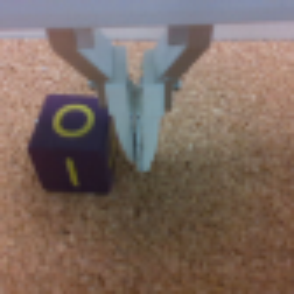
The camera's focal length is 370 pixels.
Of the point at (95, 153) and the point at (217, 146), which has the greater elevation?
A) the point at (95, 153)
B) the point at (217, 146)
A

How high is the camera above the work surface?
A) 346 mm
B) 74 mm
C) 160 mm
C

